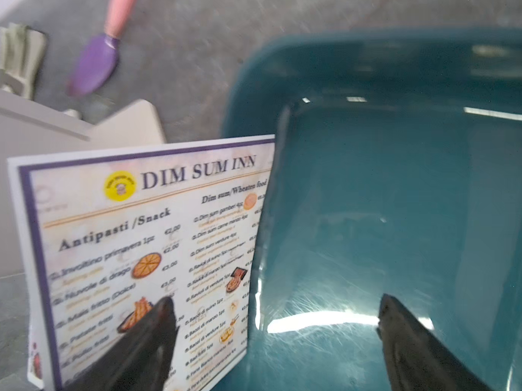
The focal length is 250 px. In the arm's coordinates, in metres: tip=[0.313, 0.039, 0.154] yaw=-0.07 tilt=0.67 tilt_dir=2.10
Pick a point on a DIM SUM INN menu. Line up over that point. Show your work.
DIM SUM INN menu: at (145, 247)
Spot straight below the gripper: (341, 243)
Offset right in the picture: about -0.080 m
Offset up in the picture: about 0.013 m
Picture right, in the arm's axes = (cos(yaw), sin(yaw)) = (cos(-0.07), sin(-0.07)) = (0.998, -0.070)
Picture up, in the arm's axes = (-sin(yaw), cos(yaw)) = (0.070, 0.998)
Move = offset right * picture right + offset up * picture up = -0.080 * (0.998, -0.070) + 0.013 * (0.070, 0.998) = (-0.079, 0.019) m
Target = tip + move = (0.313, 0.039) + (-0.079, 0.019) = (0.234, 0.058) m
Distance to move = sqrt((-0.079)^2 + 0.019^2) = 0.081 m
Lined up to begin with (within 0.02 m)? 0.081 >= 0.02, so no
